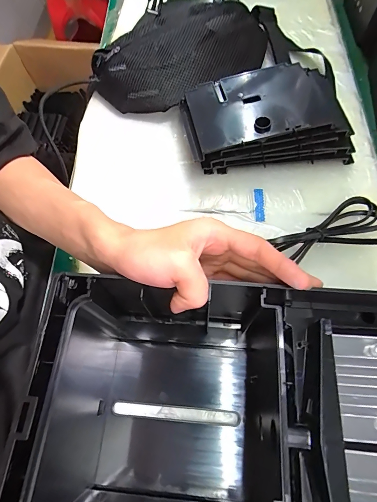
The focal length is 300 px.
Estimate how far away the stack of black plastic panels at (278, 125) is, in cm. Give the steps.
Endpoints: (184, 126), (344, 114)
Actual span ≈ 22.4 cm
Apparent span = sqrt((344 - 184)^2 + (126 - 114)^2) = 160 px
Distance = focal length * actual span / apparent span = 300 * 22.4 / 160 = 42.0 cm
